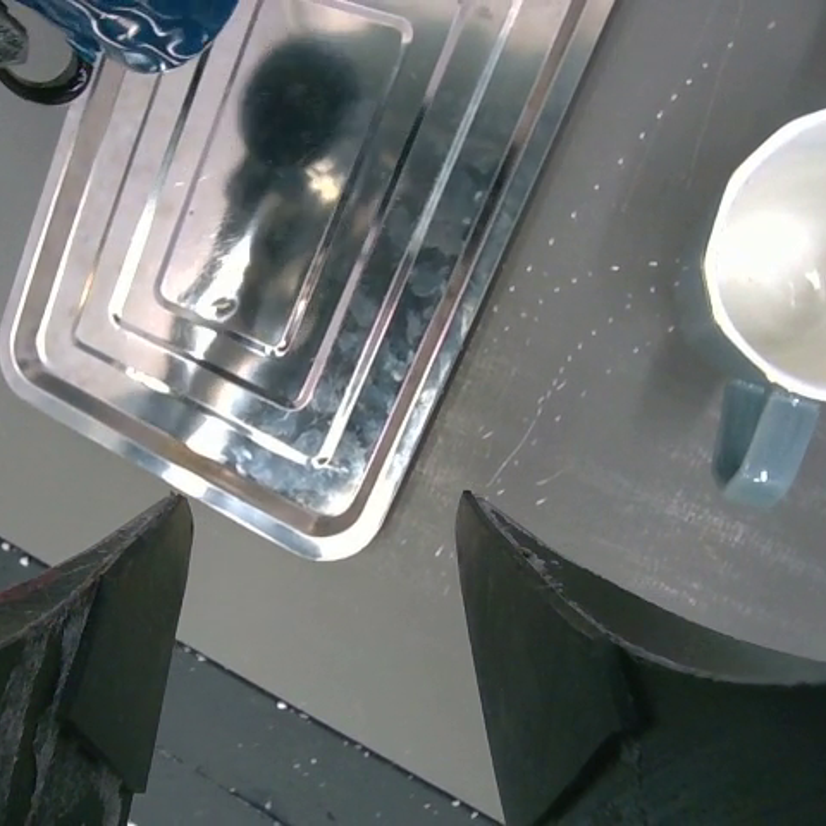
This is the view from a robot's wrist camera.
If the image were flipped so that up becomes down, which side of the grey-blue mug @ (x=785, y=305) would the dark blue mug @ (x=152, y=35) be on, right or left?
left
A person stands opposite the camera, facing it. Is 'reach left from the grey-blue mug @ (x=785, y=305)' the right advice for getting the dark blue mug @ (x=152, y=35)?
no
